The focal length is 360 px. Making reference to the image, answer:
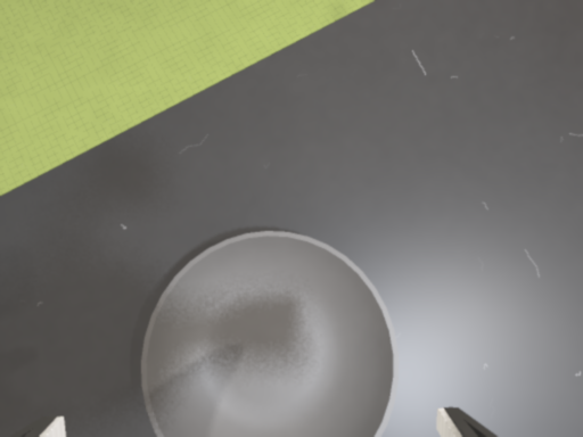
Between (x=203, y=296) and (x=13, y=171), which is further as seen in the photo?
(x=13, y=171)

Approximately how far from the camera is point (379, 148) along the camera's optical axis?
0.259 metres

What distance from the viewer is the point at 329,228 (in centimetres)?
24.6

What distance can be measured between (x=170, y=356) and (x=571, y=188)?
28.9cm

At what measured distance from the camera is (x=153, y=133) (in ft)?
0.869

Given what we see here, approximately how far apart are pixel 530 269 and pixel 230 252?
7.74 inches

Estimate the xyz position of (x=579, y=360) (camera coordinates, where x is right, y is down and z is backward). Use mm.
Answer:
(179, 88, -223)

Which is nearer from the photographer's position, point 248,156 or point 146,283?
point 146,283

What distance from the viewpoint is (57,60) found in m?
1.313

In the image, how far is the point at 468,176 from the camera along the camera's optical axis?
253 millimetres

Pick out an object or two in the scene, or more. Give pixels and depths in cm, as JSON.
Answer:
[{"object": "bowl", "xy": [270, 345], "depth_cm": 22.5}]

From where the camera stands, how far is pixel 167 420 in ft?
0.652

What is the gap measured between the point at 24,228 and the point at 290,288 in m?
0.191

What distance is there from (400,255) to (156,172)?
7.12 inches

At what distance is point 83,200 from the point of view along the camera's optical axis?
0.254m

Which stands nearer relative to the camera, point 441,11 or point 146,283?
point 146,283

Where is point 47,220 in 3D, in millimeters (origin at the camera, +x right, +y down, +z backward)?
(-171, 1, -251)

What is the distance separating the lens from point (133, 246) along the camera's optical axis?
0.245m
